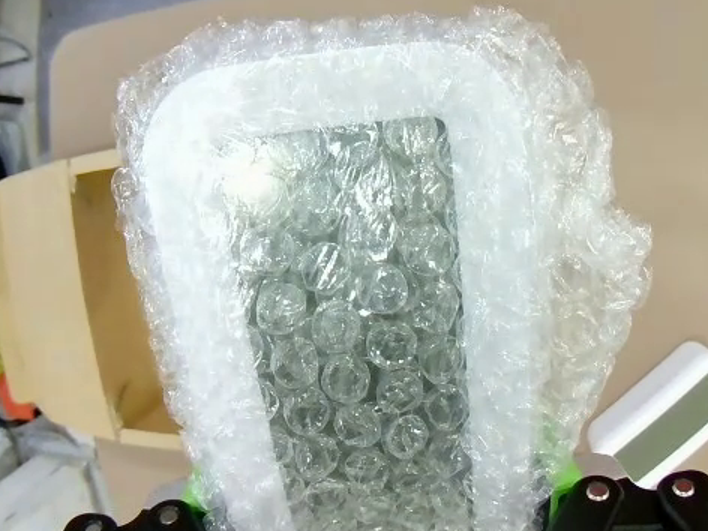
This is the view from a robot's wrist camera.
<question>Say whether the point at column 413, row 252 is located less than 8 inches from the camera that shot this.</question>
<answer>Yes</answer>
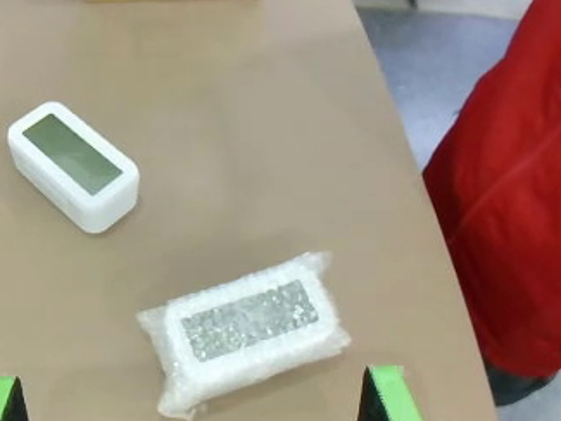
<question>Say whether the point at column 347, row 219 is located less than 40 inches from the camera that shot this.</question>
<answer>Yes</answer>
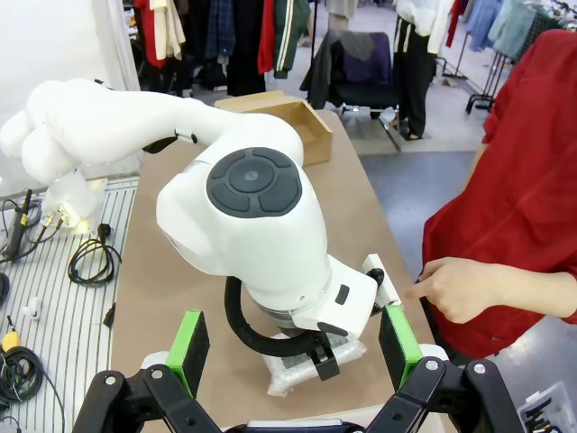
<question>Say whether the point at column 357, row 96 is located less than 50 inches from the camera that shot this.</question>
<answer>No</answer>
